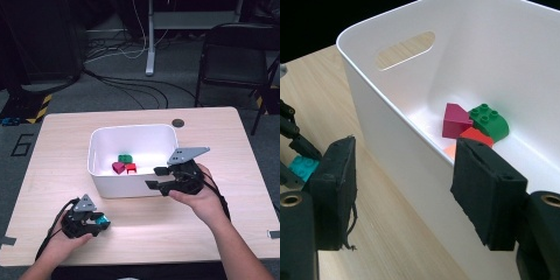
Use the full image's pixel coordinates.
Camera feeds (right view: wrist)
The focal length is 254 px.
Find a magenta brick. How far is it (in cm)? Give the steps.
Pixel: (456, 120)
Edges: (443, 120), (471, 120)
Apparent size = 471 - 443 = 28 px
Actual size ≈ 3.3 cm
Depth = focal length × actual size / apparent size = 254 × 3.3 / 28 = 29.9 cm
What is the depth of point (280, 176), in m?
0.26
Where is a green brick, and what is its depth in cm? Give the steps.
Pixel: (490, 121)
Edges: (472, 109), (506, 135)
Apparent size = √((506 - 472)² + (135 - 109)²) = 43 px
Actual size ≈ 5.2 cm
Depth = focal length × actual size / apparent size = 254 × 5.2 / 43 = 30.7 cm
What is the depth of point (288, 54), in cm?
76.7
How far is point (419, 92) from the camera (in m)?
0.34
